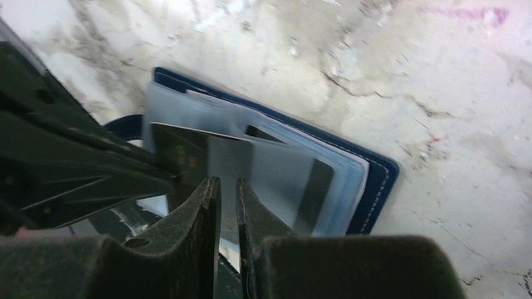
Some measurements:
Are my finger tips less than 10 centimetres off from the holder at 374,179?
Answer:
Yes
